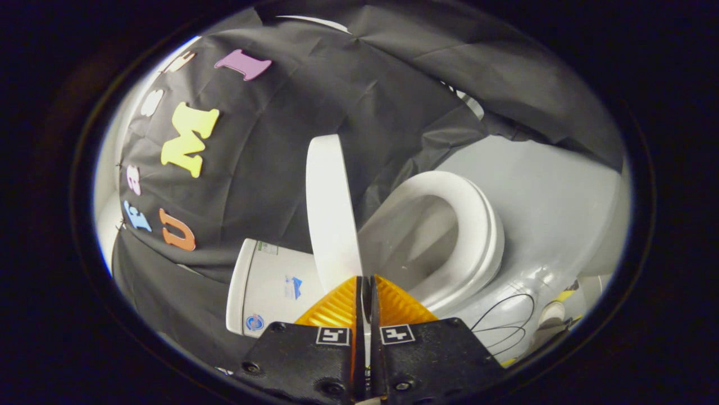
Question: What's the z-distance of the white tank near 270,287 from the camera? [mm]
Answer: 389

Question: How far away from the viewer does the open bowl near 416,237 sit? [mm]
Answer: 489

Question: Camera-to-spot at pixel 340,133 range? [mm]
Answer: 891

Question: What's the range from the camera to the spot at pixel 232,176? [mm]
Answer: 750

Question: So how far is the white tank near 270,287 from the open bowl near 416,237? [mm]
Answer: 439

Question: Which one is closer to the lens, the spot at pixel 383,129 or the spot at pixel 381,318, in this image?
Answer: spot at pixel 381,318

Question: The spot at pixel 472,257 — depth? [mm]
Answer: 234

Question: Tell me the distance from the viewpoint to the spot at pixel 326,119. [mm]
Answer: 825

